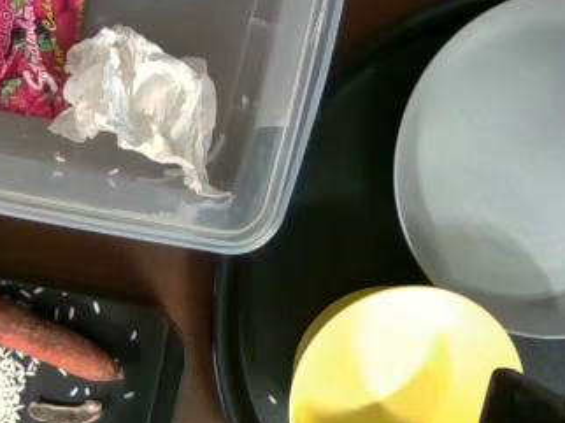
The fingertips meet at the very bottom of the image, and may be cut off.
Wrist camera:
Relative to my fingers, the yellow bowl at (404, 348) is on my right.
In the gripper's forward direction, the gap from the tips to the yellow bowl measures 184 mm.
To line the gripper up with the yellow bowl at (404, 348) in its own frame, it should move 110 mm to the right and 146 mm down.
